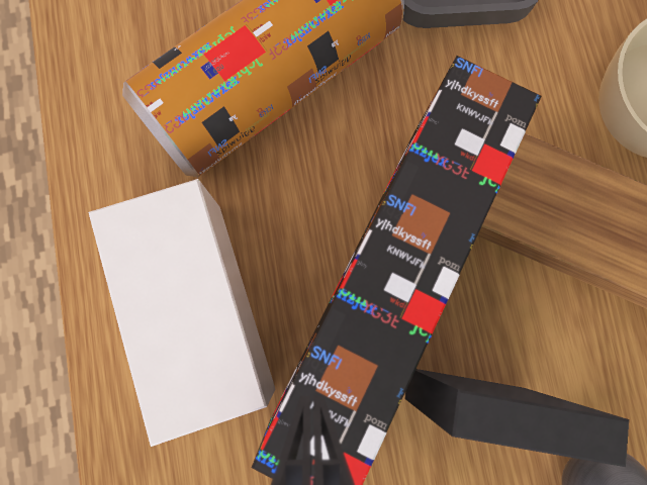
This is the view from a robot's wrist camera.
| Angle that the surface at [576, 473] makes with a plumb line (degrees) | 13° |
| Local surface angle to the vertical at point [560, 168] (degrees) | 90° |
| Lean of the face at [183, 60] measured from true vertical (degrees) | 71° |
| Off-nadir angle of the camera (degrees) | 9° |
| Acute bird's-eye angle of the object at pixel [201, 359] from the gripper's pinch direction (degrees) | 73° |
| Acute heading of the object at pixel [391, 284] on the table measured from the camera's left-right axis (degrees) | 63° |
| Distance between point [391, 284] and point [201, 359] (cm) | 8.1cm |
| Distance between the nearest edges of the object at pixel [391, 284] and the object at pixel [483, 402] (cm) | 1.5cm |
